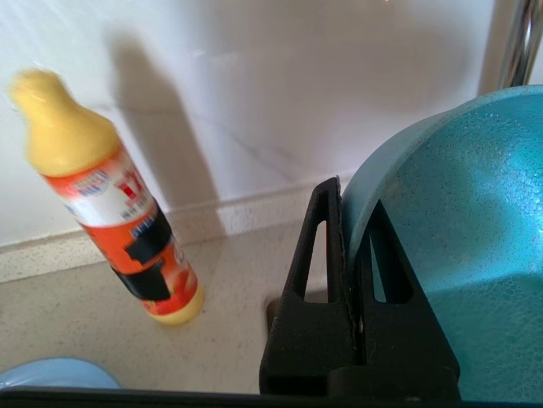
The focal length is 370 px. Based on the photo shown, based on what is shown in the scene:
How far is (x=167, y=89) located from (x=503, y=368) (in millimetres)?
337

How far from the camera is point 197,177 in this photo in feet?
1.36

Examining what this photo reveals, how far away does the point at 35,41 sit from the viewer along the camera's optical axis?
32.6 centimetres

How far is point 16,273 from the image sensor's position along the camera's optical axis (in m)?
0.45

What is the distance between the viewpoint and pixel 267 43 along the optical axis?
1.114 ft

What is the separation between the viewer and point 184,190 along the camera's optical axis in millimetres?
422

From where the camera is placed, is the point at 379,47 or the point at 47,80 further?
the point at 379,47

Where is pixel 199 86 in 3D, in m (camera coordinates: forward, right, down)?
(0.358, -0.067, -0.110)

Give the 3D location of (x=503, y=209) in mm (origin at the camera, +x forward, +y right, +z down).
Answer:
(160, 107, 3)

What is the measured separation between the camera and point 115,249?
28.9 centimetres

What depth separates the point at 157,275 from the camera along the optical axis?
0.32 m

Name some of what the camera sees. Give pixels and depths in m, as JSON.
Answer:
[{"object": "teal bowl", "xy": [515, 243], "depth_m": 0.164}, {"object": "orange detergent bottle", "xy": [112, 209], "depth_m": 0.270}]

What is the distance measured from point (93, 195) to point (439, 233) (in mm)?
221

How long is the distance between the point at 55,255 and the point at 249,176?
0.796ft

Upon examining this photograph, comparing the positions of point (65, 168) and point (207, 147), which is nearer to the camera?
point (65, 168)

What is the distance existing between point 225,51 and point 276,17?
0.06 m

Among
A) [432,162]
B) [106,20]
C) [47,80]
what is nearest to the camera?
[432,162]

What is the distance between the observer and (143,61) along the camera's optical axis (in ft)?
1.12
